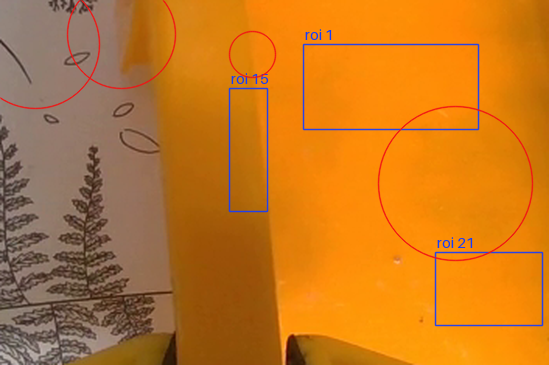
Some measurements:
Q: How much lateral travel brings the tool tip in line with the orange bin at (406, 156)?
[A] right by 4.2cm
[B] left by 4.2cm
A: A
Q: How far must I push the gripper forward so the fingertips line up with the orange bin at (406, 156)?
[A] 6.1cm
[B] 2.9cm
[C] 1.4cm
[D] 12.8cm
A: A
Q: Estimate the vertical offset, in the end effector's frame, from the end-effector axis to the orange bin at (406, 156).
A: Up by 0.5cm
